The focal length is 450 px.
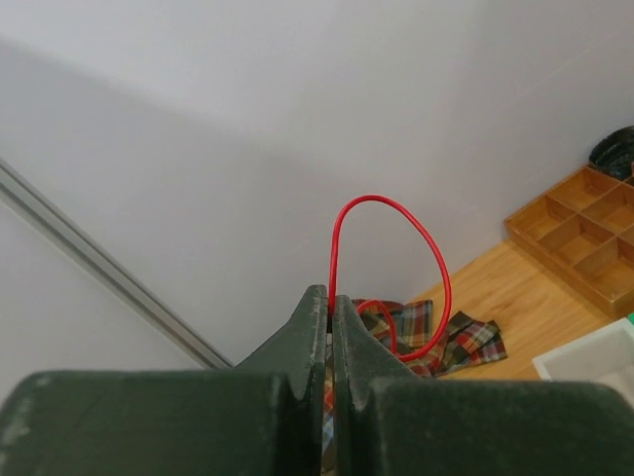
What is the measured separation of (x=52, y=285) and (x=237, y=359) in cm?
33.9

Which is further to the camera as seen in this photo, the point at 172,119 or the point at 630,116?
the point at 630,116

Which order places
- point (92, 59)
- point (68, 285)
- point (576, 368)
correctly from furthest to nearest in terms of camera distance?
point (68, 285), point (92, 59), point (576, 368)

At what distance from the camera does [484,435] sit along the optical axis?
1.23 inches

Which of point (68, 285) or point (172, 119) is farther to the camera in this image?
point (68, 285)

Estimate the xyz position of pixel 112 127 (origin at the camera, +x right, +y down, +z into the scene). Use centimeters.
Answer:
(-28.0, -15.0, 61.7)

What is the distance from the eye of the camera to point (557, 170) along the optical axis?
2.549 ft

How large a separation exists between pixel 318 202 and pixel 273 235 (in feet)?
0.304

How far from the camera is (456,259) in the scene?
0.828 m

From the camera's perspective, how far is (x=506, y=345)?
665mm

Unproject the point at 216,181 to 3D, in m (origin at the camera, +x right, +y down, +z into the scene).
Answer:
(-0.152, -0.085, 0.679)

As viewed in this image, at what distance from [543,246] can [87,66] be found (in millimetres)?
714

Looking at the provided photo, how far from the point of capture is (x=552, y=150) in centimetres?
75.8

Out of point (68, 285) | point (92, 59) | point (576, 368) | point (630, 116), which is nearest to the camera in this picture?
point (576, 368)

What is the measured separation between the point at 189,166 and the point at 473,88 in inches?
17.68

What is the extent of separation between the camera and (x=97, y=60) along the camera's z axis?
577mm

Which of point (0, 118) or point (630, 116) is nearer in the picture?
point (0, 118)

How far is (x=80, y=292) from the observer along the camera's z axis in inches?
27.67

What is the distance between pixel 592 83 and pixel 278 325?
2.229 feet

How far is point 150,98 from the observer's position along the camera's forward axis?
60.9cm

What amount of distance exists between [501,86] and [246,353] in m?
0.643

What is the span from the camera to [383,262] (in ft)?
2.636

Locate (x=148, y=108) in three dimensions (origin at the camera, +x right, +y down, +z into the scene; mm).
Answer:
(-230, -177, 614)
